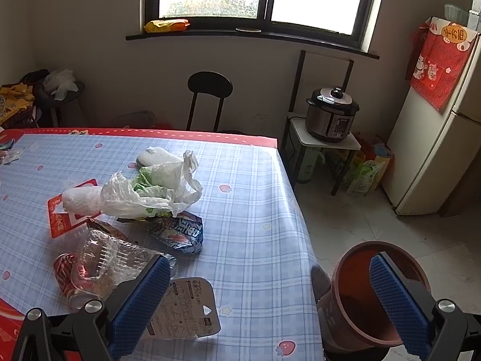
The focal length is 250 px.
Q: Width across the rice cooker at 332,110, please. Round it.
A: 26 centimeters
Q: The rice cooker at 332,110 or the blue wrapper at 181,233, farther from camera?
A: The rice cooker
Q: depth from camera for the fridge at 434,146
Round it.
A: 124 centimeters
